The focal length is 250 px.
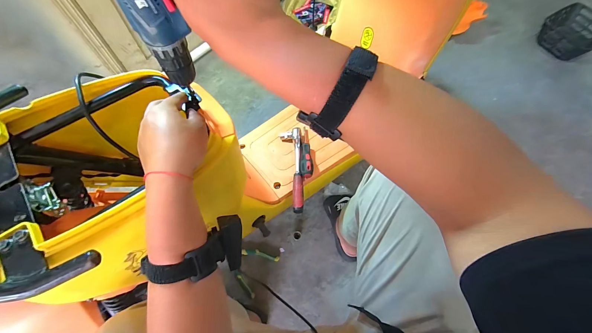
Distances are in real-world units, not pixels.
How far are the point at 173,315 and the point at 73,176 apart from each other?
351mm

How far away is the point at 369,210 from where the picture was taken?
0.465 metres

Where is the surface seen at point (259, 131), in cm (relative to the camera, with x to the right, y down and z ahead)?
(-10.9, -10.3, 74.7)

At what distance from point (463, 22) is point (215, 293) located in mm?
1662

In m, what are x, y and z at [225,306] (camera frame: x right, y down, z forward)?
(-0.092, 0.184, 0.329)

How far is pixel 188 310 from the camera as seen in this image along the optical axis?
282mm

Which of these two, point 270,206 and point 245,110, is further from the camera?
point 245,110

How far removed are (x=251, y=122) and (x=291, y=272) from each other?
0.645 meters

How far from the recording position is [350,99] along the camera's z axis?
0.656ft

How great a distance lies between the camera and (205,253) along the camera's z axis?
29.5 centimetres

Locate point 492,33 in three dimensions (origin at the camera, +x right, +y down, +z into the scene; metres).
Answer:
(1.041, -0.705, 1.329)

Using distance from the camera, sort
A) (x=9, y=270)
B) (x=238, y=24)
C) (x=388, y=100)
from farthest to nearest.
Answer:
1. (x=9, y=270)
2. (x=238, y=24)
3. (x=388, y=100)

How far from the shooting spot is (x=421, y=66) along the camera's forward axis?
23.75 inches

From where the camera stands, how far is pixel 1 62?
698 millimetres

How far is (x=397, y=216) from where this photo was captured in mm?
412

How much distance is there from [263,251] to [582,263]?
2.532 feet

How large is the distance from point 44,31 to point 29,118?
59.2 centimetres

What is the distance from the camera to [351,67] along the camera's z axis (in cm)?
19.1

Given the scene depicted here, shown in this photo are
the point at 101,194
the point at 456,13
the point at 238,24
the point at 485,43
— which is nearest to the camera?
the point at 238,24

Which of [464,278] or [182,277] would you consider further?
[182,277]

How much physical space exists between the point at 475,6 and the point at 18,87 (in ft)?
5.701

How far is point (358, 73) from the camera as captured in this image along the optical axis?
0.629 feet

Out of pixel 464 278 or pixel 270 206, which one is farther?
pixel 270 206
